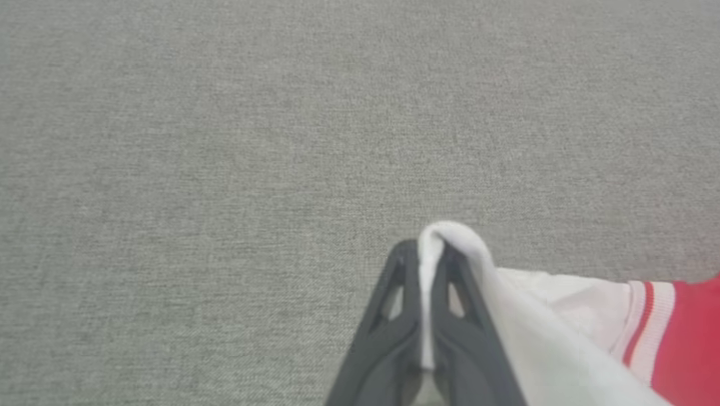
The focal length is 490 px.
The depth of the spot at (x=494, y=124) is twenty-five centimetres.
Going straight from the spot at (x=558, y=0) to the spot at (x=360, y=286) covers twenty-eight centimetres.
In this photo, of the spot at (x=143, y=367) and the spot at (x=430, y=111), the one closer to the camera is the spot at (x=143, y=367).
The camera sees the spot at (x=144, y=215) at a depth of twenty-two centimetres.
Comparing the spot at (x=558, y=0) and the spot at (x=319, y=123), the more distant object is the spot at (x=558, y=0).
